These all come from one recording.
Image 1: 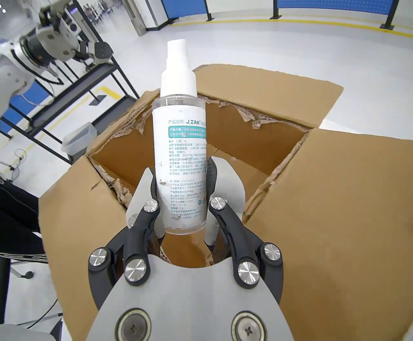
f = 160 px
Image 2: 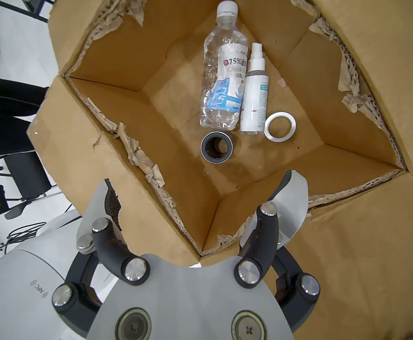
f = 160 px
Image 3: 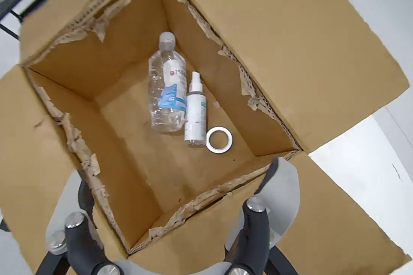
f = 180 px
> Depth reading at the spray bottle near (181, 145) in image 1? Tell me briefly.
About 97 mm.
